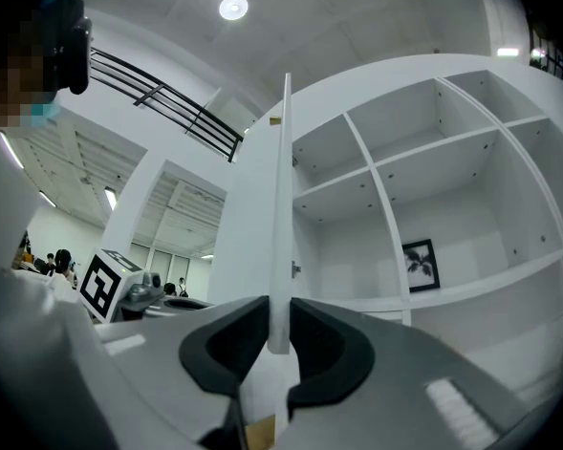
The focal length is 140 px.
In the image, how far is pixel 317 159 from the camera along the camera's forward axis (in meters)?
0.66

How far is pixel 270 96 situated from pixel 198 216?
360.8cm

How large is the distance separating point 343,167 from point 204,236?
3.84 m

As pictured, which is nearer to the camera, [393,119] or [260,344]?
[260,344]

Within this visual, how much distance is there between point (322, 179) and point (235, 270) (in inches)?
32.31

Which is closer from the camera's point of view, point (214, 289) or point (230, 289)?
point (230, 289)

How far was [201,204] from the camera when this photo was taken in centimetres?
227.2

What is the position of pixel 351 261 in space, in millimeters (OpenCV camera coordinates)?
(251, 130, 480)

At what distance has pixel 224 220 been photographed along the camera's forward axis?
142.8 cm

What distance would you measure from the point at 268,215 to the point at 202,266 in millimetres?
6471

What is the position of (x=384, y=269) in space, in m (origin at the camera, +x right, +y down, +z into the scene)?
(0.332, 0.143, 0.396)

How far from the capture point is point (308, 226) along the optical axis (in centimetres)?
54.0

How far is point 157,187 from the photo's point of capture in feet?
5.67

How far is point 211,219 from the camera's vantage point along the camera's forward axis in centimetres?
270.1

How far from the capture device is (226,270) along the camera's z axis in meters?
1.06

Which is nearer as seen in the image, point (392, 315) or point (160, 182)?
point (392, 315)

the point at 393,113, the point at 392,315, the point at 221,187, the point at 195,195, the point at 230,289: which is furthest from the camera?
the point at 195,195

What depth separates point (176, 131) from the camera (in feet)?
4.15

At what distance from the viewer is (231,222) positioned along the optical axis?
1.28 m

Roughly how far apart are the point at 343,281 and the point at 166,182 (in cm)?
228.9

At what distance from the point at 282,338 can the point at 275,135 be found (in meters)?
1.59

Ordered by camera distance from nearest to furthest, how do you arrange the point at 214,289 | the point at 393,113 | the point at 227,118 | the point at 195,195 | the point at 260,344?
the point at 260,344 < the point at 393,113 < the point at 214,289 < the point at 195,195 < the point at 227,118

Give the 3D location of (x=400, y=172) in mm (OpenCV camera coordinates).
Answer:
(311, -140, 307)
